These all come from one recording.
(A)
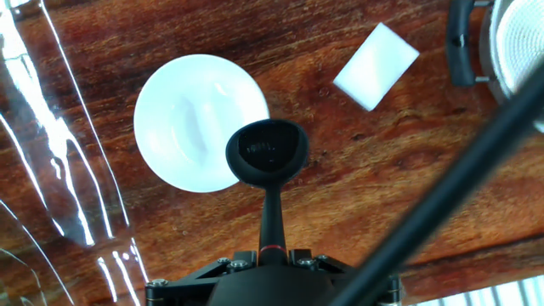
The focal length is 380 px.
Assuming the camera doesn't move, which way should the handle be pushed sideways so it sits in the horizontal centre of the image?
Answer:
left
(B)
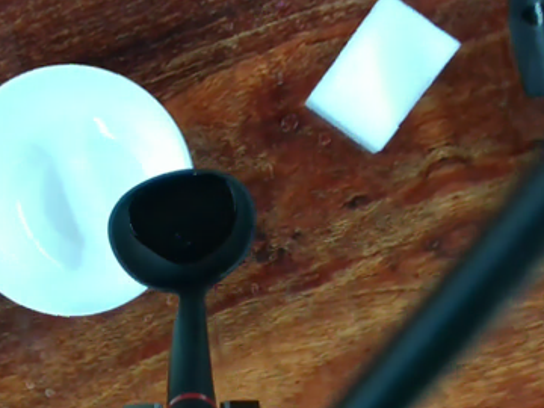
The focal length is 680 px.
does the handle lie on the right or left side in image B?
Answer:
right
